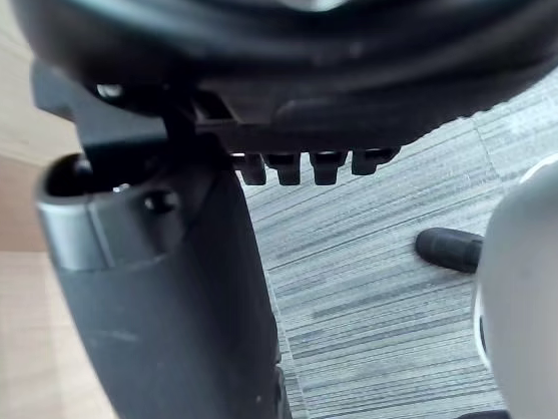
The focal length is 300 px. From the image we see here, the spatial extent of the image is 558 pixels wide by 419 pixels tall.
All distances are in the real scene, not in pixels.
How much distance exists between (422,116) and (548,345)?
0.398 feet

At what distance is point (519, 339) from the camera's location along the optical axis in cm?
12.6

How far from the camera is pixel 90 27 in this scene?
0.044 metres

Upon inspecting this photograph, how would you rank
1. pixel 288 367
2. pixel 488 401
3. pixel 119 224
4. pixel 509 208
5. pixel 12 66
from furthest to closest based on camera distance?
pixel 288 367 > pixel 488 401 > pixel 12 66 > pixel 509 208 > pixel 119 224

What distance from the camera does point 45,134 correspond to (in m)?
0.412

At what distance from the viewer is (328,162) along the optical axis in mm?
108

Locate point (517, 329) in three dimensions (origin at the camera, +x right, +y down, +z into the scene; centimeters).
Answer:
(10.6, 5.3, 12.7)

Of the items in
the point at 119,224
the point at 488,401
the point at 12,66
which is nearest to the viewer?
the point at 119,224

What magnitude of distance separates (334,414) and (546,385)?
573 millimetres

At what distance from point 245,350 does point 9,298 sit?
81.1 cm

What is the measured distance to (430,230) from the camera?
54.4cm

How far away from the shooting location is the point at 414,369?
53.7 cm

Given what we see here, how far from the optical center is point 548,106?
1.692ft

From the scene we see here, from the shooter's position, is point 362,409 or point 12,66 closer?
point 12,66

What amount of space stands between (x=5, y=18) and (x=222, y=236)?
1.218 ft

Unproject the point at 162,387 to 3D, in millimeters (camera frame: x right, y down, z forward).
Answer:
(-23, 36, 61)

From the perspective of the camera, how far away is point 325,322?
617 mm

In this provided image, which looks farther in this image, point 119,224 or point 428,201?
point 428,201

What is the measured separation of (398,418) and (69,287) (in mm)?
660

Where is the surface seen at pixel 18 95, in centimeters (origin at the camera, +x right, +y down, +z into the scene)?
(-29.1, -12.7, 35.2)

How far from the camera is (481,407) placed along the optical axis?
1.594ft

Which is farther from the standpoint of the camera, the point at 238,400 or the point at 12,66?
the point at 12,66

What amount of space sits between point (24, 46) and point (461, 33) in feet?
1.355
